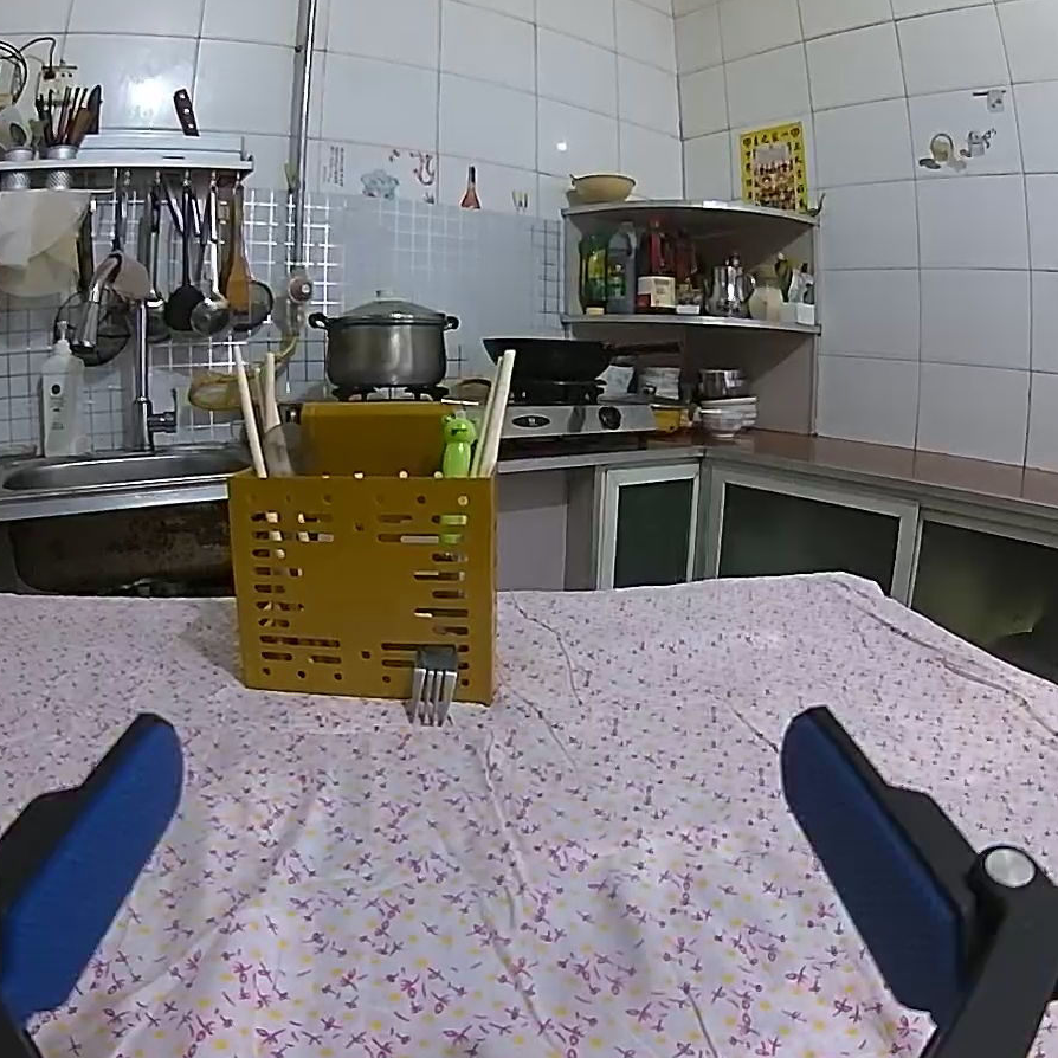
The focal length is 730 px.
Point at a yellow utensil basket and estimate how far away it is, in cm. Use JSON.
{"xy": [354, 574], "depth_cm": 39.6}
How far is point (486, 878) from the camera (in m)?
0.248
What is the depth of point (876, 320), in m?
1.714
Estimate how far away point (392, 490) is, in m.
0.387
